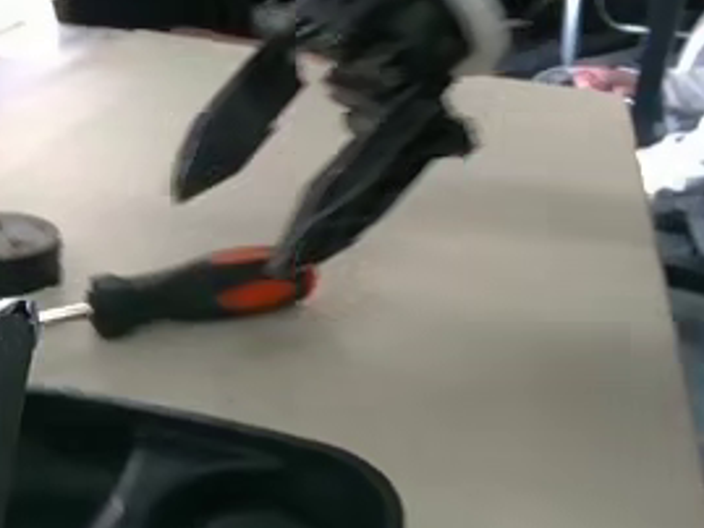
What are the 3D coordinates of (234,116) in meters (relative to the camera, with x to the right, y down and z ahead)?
(-0.045, -0.056, 0.394)

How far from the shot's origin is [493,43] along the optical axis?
1.235 ft

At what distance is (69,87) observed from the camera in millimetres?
681

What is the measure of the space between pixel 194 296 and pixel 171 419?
4.46 inches

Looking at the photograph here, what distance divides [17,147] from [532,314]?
0.301 m

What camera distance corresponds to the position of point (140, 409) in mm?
275

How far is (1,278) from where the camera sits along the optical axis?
0.392 metres

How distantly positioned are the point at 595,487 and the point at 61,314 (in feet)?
0.642

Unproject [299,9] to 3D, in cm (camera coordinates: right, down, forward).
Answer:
(-2.0, -9.5, 38.8)

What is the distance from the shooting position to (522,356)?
382mm

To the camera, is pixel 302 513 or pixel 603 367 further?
pixel 603 367

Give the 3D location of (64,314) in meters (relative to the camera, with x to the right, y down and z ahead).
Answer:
(-0.106, 0.019, 0.374)

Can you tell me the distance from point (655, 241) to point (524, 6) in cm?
16.2

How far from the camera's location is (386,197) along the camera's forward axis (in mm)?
378

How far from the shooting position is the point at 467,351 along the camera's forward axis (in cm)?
38.0

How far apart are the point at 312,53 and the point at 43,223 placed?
0.136 meters

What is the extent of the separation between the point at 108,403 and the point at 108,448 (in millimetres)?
13

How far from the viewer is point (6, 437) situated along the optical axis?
98 millimetres

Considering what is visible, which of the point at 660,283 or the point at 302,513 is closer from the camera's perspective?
the point at 302,513

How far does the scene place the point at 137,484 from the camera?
0.254 meters

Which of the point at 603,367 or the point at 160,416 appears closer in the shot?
the point at 160,416
